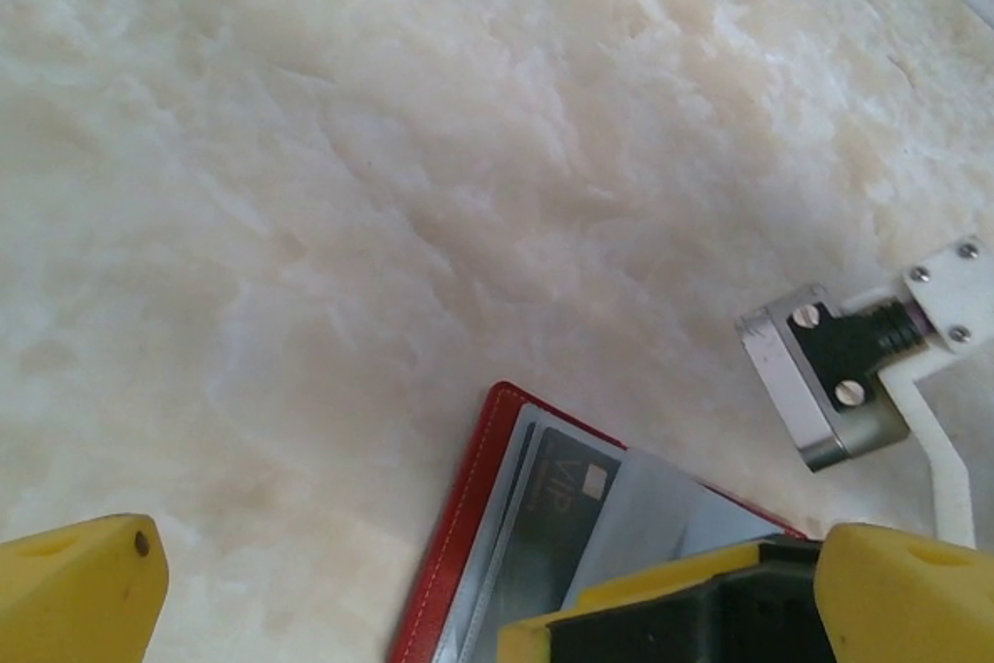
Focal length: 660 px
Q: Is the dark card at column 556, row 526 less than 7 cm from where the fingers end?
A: No
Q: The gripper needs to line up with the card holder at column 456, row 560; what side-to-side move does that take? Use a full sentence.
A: Lining my fingers up with the card holder at column 456, row 560 takes a sideways move of 1.1 cm to the left.
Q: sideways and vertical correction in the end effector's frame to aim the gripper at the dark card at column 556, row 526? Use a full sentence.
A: To line the gripper up with the dark card at column 556, row 526 in its own frame, it should move 2.3 cm to the right and 9.8 cm down.
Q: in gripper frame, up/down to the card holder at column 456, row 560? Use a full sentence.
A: Aligning the fingers with the card holder at column 456, row 560, as seen in the wrist camera, takes a vertical move of 9.8 cm down.
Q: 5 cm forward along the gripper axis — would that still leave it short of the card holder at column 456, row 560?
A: Yes
